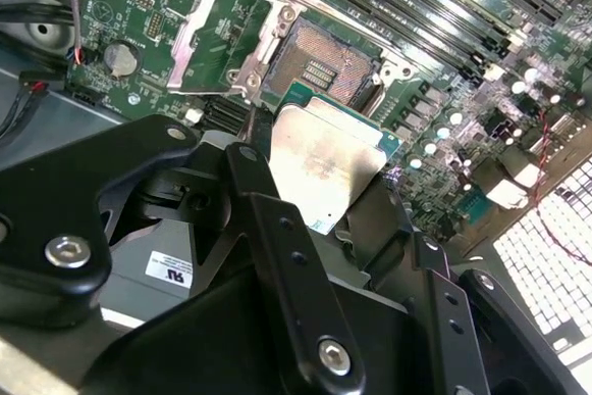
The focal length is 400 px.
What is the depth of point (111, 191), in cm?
8.0
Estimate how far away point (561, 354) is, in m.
0.202
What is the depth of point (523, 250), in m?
0.262
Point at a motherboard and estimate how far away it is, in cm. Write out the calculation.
Position in the image: (455, 49)
Edge pixels: (70, 91), (583, 91)
Apparent size = 583 − 70 = 513 px
Actual size ≈ 33.2 cm
Depth = focal length × actual size / apparent size = 400 × 33.2 / 513 = 25.9 cm
